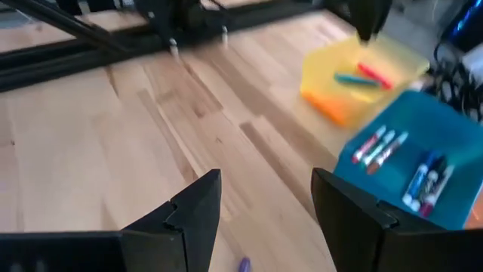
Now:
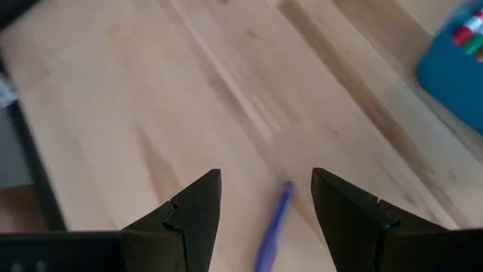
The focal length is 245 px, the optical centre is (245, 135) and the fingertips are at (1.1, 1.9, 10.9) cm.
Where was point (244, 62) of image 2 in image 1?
[212, 159]
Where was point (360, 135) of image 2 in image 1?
[298, 219]
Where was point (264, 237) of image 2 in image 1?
out of view
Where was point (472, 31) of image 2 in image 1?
[358, 160]
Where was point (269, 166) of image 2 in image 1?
[227, 243]
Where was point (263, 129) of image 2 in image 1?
[224, 211]
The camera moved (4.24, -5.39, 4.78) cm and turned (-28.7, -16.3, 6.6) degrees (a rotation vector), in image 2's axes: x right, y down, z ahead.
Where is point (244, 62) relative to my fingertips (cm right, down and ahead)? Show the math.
Same point in image 1: (212, 159)
Lens distortion: small
Without the rotation = (212, 159) rotated by (28.7, 16.3, -6.6) degrees = (279, 29)
Disparity in x = 279 - 244 = 35 px
Pixels from centre = 279 - 245 = 34 px
Depth = (focal length * move right - pixels from centre * move ahead) / disparity = (245 * 4.24 - 34 * 4.78) / 35 = (1038.8 - 162.52) / 35 = 876.28 / 35 = 25.0 cm
Right of the camera = (x - centre x) * depth / focal length = (244 - 245) * 25.0 / 245 = -0.1 cm
Down from the camera = (y - centre y) * depth / focal length = (62 - 135) * 25.0 / 245 = -7.4 cm
Offset = (right, down, depth) - fingertips = (-0.1, -7.4, 25.0) - (1.1, 1.9, 10.9) = (-1.2, -9.3, 14.1) cm
Between the fingers? no
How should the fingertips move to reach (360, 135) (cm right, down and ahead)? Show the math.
Same point in image 1: (298, 219)
Lens distortion: small
Without the rotation = (298, 219) rotated by (28.7, 16.3, -6.6) degrees = (379, 83)
Disparity in y = 83 - 135 = -52 px
Pixels from centre = 83 - 135 = -52 px
Depth = (focal length * move down - pixels from centre * move ahead) / disparity = (245 * (-5.39) - (-52) * 4.78) / (-52) = (-1320.55 - (-248.56)) / (-52) = -1071.99 / (-52) = 20.6 cm
Right of the camera = (x - centre x) * depth / focal length = (360 - 245) * 20.6 / 245 = 9.7 cm
Down from the camera = (y - centre y) * depth / focal length = (135 - 135) * 20.6 / 245 = 0.0 cm
Offset = (right, down, depth) - fingertips = (9.7, 0.0, 20.6) - (1.1, 1.9, 10.9) = (8.6, -1.9, 9.7) cm
Between the fingers? no
